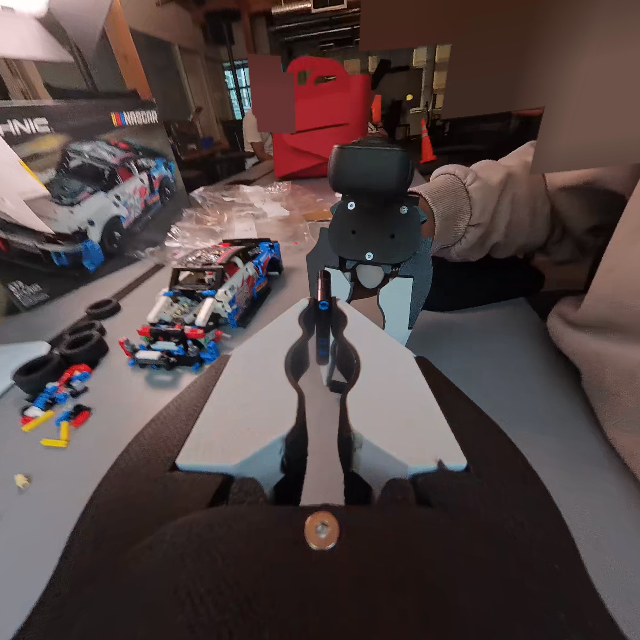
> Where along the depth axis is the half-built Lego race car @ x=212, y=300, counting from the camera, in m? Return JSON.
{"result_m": 0.350}
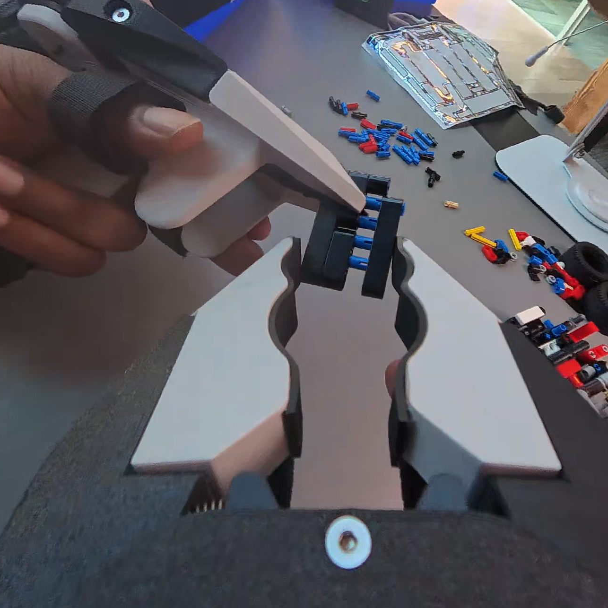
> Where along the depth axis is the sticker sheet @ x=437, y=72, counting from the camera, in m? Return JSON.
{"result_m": 0.428}
